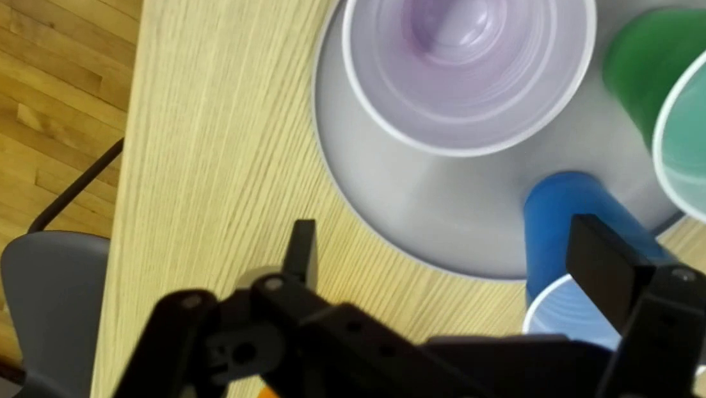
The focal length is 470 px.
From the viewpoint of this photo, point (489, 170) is 33 cm away.
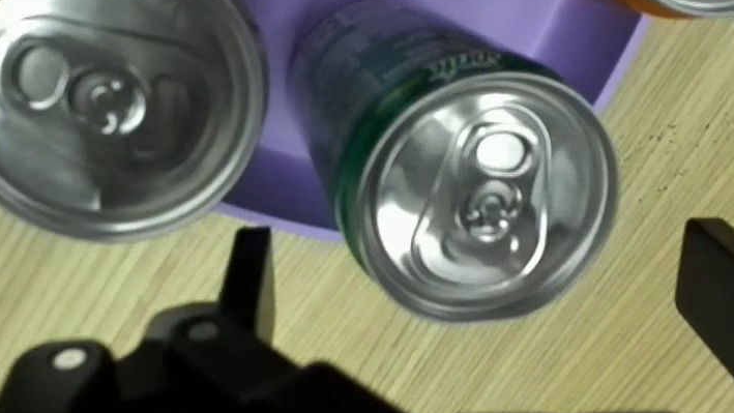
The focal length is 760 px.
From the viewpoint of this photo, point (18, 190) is 12 cm away.
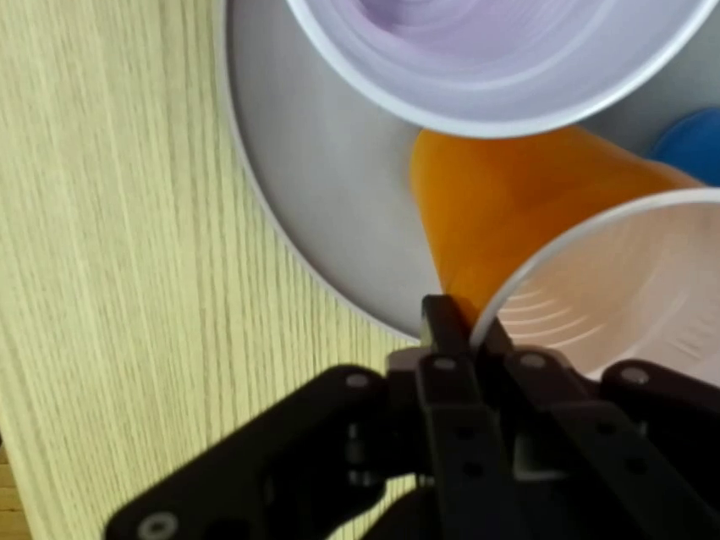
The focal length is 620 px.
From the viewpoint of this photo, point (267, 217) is 24 cm away.
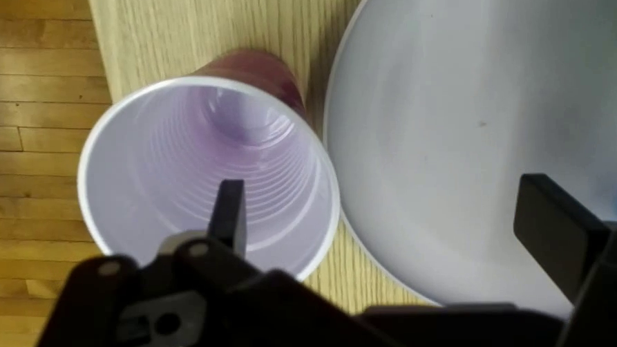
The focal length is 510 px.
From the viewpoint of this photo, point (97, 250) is 124 cm away.
